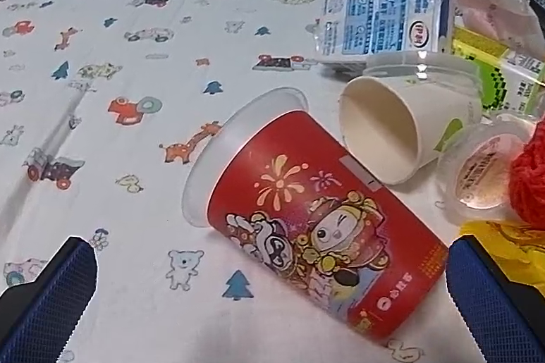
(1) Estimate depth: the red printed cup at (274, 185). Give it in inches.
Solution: 7.4 in
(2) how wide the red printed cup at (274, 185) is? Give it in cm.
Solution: 6.4 cm
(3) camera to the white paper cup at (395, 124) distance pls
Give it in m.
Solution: 0.285 m
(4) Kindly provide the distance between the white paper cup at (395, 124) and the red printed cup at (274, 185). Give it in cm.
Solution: 13.0 cm
